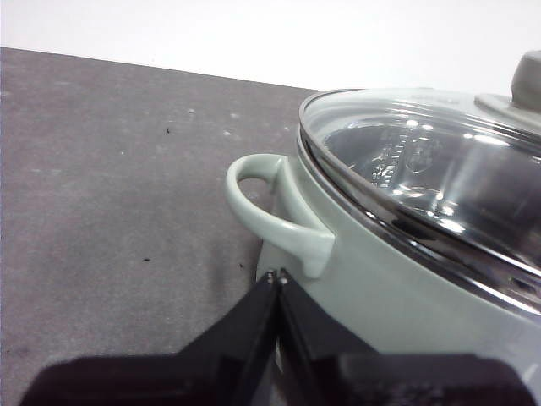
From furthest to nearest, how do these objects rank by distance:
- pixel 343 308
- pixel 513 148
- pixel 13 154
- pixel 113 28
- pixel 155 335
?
pixel 113 28 > pixel 13 154 > pixel 513 148 > pixel 155 335 > pixel 343 308

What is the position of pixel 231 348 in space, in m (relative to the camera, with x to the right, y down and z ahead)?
(-0.010, 0.031, 0.081)

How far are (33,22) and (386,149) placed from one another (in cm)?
65.9

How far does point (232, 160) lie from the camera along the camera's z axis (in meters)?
0.466

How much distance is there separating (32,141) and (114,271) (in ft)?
0.734

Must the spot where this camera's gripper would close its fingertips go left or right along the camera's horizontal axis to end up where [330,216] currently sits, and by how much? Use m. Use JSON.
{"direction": "right", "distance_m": 0.023}

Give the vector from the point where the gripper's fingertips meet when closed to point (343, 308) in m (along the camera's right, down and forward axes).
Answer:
(0.029, 0.019, 0.036)

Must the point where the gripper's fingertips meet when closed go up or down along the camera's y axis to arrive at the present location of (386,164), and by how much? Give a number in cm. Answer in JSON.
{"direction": "up", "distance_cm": 5.8}

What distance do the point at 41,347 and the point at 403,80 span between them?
2.657ft

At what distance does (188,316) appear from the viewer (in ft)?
0.860

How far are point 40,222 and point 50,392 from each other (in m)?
0.304

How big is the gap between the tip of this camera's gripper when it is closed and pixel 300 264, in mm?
47

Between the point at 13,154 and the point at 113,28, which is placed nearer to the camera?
the point at 13,154

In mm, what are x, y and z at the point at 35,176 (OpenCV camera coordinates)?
(-226, -25, 361)

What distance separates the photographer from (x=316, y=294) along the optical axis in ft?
0.585

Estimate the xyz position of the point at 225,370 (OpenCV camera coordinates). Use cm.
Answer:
(-0.8, 2.6, 6.0)

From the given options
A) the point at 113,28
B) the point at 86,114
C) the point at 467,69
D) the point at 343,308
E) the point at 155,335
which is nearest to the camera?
the point at 343,308

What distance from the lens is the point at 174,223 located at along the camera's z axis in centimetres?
34.2

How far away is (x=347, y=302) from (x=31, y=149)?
1.246 feet

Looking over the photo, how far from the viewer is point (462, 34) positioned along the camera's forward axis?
2.593 ft

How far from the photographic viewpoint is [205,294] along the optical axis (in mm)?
281

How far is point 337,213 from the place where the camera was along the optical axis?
161 millimetres

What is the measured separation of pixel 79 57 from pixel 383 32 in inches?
22.49

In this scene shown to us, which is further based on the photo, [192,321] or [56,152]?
[56,152]

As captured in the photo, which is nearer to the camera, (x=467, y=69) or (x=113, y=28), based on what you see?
(x=113, y=28)

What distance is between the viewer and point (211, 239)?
13.14 inches

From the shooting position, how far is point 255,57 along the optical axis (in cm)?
74.8
